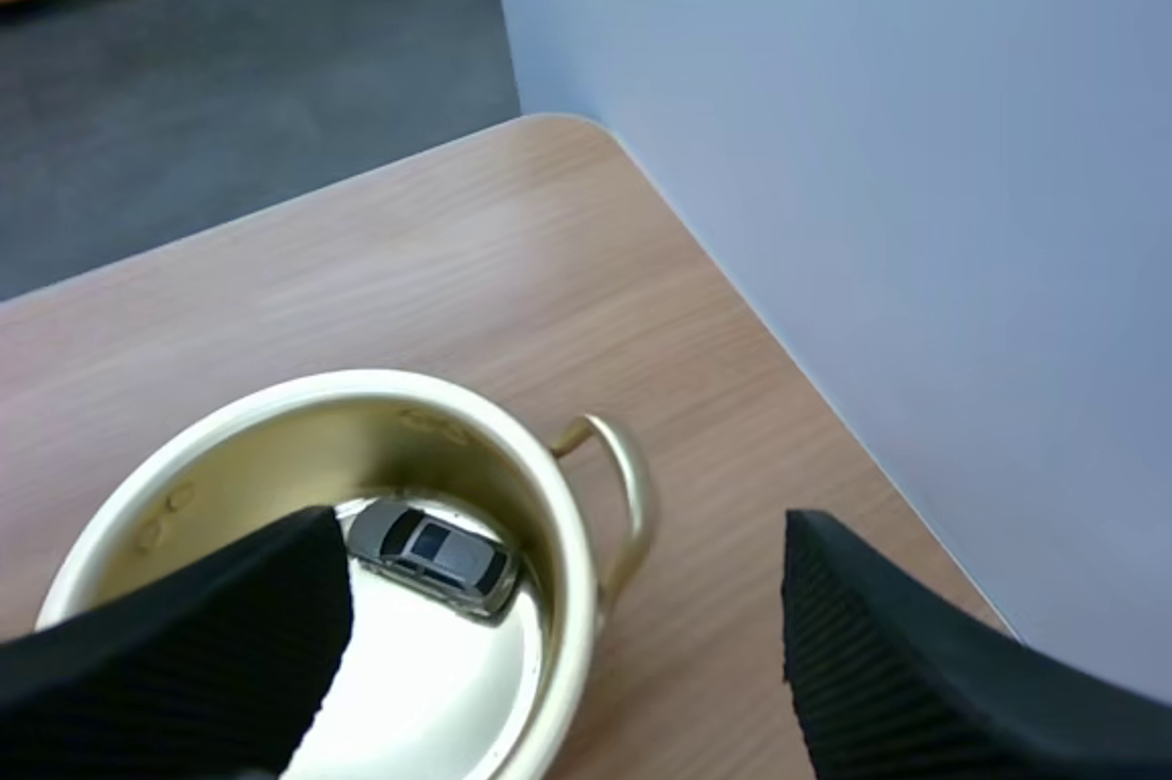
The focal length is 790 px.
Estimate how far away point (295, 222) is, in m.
0.412
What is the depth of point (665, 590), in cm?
30.8
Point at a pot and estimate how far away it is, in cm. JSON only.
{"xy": [449, 709], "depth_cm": 27.8}
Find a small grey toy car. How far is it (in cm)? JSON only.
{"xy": [435, 557], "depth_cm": 29.7}
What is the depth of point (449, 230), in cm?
41.1
